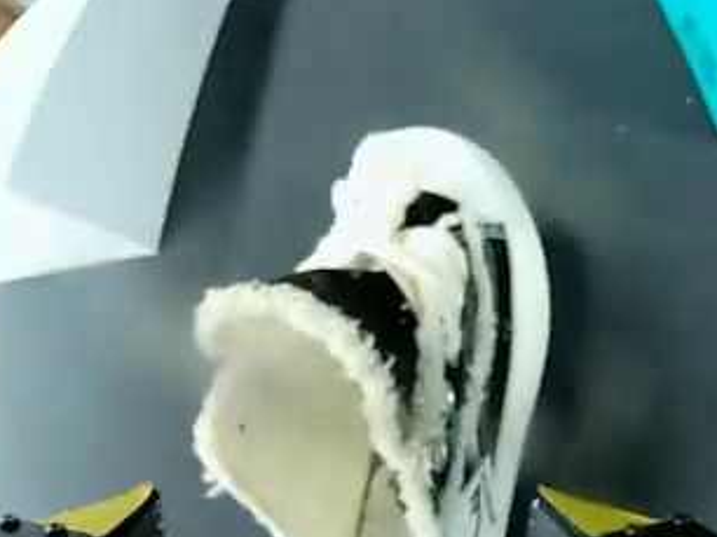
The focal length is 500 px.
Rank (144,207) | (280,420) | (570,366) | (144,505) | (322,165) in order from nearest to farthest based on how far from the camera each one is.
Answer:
1. (144,505)
2. (280,420)
3. (570,366)
4. (322,165)
5. (144,207)

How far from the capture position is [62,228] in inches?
12.91

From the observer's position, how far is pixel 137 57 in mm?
354

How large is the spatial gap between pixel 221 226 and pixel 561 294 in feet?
0.762

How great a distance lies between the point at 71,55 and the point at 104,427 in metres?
0.291

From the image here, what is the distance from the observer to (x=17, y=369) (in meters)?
0.455

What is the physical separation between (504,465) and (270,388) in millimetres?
96

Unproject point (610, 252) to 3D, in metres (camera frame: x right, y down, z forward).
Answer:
(0.119, -0.010, 0.214)

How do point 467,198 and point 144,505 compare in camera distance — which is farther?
point 467,198

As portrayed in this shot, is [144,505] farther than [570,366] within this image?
No

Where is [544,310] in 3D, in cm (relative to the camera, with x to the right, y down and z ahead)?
(8.0, 1.7, 20.2)

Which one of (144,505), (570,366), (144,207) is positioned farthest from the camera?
(144,207)

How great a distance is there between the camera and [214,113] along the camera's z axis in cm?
39.2

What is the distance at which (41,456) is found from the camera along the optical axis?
0.391 meters

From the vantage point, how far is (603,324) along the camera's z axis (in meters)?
0.206

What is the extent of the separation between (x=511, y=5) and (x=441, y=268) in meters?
0.222

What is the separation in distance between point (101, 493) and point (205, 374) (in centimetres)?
15.3

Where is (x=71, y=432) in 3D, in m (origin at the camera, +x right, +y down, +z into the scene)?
(-0.256, 0.139, 0.371)

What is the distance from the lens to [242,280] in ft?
1.044

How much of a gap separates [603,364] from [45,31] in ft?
2.081

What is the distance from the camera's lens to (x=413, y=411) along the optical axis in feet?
0.432

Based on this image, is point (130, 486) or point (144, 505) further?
point (130, 486)

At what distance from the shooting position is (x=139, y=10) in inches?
13.88
